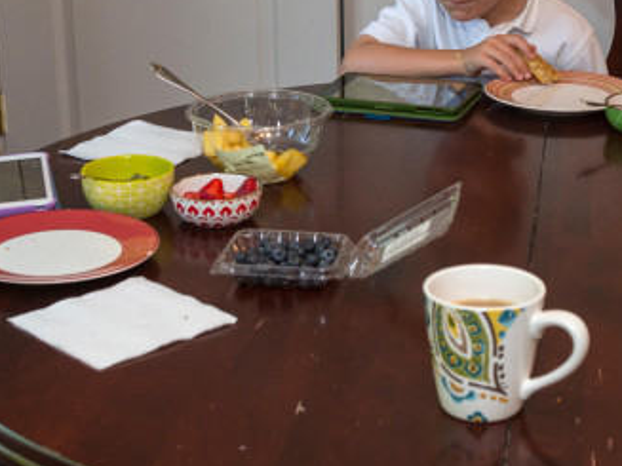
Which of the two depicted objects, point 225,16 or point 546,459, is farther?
point 225,16

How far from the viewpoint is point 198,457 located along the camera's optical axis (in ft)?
3.25

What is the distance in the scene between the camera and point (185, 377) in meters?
1.12

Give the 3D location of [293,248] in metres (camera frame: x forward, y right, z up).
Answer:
(1.32, -0.02, -0.02)

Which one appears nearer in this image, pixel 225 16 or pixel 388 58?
pixel 388 58

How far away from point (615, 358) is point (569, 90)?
2.84ft

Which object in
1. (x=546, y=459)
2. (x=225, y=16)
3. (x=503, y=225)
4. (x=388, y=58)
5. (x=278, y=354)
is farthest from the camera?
(x=225, y=16)

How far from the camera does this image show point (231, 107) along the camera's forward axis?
1.79 m

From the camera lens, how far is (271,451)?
99 cm

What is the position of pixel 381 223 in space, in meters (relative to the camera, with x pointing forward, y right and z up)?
(1.44, 0.08, 0.01)

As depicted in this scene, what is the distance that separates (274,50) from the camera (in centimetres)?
312

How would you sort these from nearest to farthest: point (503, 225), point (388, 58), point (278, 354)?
point (278, 354)
point (503, 225)
point (388, 58)

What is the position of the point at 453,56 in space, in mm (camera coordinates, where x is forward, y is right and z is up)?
(2051, 228, 284)

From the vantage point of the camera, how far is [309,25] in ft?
10.1

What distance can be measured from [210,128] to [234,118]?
11 cm

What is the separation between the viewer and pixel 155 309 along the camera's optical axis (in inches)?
48.9

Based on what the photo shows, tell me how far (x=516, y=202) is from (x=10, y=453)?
697mm

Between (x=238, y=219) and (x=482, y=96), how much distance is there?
629 mm

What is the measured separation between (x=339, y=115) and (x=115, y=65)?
4.76ft

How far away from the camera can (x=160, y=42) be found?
3.17 metres

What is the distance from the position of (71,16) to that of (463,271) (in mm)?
2339

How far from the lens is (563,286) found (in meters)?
1.26

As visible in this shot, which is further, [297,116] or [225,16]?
[225,16]
